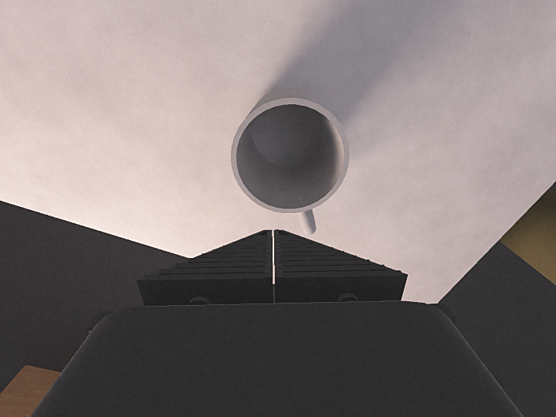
The segment joining pixel (537, 340) and the mug at (290, 154) has a length of 225 cm.
The depth at the mug at (290, 154) is 22 cm.
In terms of distance to the camera, between pixel (154, 148) and pixel (177, 8) the larger belongs to pixel (154, 148).
When pixel (537, 340) and pixel (157, 254) are compared by distance to the camera, the closer is pixel (157, 254).
The straight-line distance between pixel (154, 148) and pixel (177, 8) is 11 cm.
